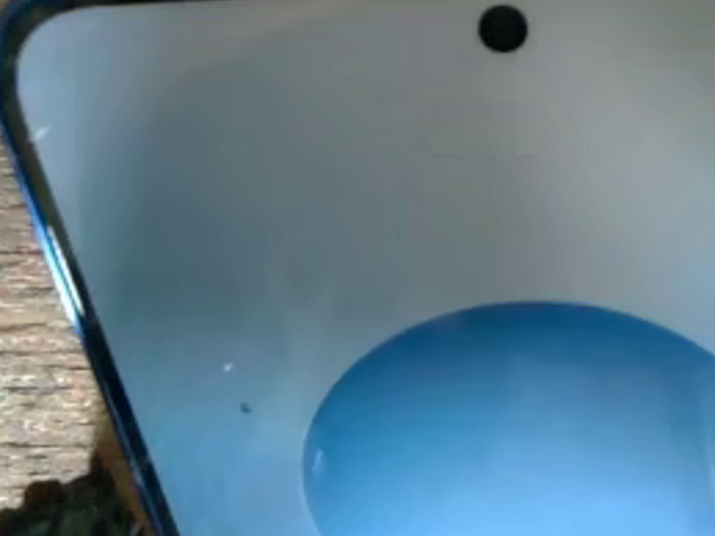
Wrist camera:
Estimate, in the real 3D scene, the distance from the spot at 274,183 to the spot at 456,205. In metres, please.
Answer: 0.014 m.
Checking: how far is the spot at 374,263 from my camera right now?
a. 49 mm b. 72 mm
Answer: b. 72 mm
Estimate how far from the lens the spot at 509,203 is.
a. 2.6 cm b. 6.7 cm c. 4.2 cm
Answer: b. 6.7 cm
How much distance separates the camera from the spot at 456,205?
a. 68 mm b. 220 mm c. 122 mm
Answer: a. 68 mm
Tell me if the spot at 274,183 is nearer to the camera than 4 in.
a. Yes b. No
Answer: a. Yes
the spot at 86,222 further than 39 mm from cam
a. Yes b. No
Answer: a. Yes
